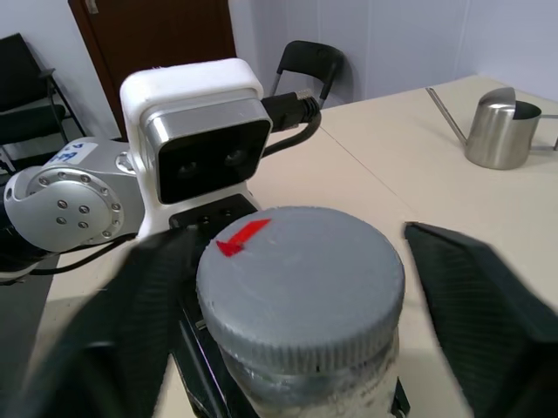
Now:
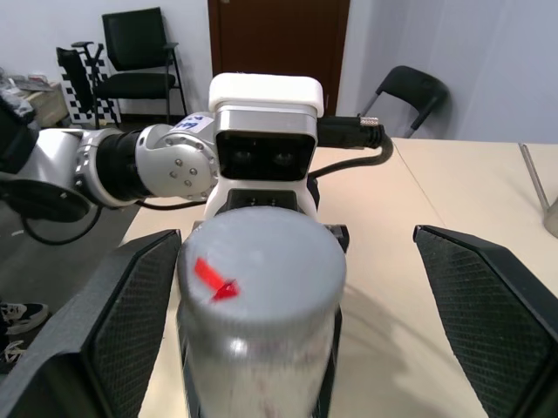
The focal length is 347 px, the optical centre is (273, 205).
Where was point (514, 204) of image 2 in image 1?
[438, 145]
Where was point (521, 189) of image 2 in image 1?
[439, 130]
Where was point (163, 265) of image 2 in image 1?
on the gripper
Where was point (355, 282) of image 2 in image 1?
hidden
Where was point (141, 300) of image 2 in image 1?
on the gripper
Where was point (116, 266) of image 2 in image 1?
on the gripper
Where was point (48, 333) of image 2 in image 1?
on the gripper
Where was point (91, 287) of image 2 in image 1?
on the gripper
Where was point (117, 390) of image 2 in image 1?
on the gripper
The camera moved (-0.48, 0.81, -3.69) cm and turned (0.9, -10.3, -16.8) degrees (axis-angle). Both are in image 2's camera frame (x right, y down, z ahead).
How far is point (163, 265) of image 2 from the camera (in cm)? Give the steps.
In image 1: it moves with the camera, so can't triangulate
Depth by eye ≈ 8.7 cm
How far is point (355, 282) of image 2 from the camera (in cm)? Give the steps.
In image 1: hidden, so can't triangulate
Depth by eye ≈ 35.7 cm
